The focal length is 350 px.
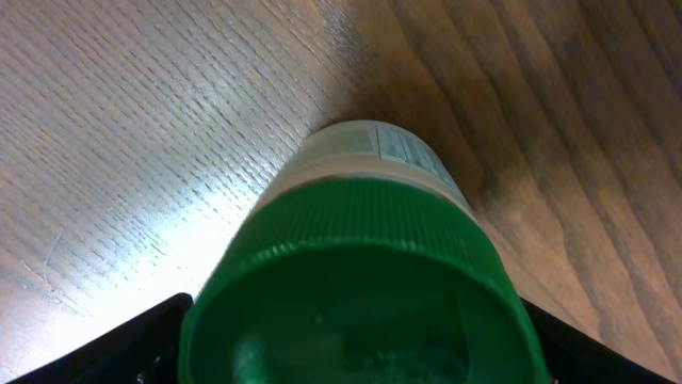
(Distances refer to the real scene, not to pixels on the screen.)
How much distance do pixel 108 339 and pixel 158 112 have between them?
9.0 centimetres

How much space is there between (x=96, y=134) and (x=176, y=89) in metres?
0.041

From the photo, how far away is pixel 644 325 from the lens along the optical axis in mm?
154

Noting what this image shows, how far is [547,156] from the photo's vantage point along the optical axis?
0.128m

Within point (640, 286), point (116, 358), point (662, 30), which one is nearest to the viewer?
point (116, 358)

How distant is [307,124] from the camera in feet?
0.424

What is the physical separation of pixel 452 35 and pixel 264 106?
70 millimetres

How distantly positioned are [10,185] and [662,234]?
27.2cm

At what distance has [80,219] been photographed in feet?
0.505

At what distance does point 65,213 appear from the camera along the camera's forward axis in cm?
15.3

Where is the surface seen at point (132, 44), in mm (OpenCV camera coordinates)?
(-75, -53, 122)

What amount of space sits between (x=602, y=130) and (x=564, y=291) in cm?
7.1

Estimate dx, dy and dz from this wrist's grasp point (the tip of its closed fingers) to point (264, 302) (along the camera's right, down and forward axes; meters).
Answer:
(-0.015, -0.012, -0.028)

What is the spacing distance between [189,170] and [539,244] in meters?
0.147

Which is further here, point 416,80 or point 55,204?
point 55,204

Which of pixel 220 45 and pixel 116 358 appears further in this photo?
pixel 220 45

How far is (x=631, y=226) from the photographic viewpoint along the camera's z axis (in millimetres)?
135

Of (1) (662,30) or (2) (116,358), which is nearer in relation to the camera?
(2) (116,358)

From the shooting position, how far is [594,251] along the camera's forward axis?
14.1cm

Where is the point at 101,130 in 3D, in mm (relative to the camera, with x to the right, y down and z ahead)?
(-96, -25, 136)

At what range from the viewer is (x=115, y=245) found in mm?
158

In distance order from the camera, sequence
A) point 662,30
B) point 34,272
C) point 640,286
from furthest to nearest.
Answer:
point 34,272 > point 640,286 > point 662,30

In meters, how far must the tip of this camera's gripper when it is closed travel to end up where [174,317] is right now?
0.043

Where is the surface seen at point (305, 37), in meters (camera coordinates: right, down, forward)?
(-0.013, -0.053, 0.117)

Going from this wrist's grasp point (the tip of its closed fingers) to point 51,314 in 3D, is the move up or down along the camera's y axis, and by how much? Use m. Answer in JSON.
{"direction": "down", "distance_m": 0.030}

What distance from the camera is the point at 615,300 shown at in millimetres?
150

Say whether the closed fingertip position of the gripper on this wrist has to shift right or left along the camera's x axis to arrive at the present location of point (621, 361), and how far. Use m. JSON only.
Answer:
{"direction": "right", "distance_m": 0.050}
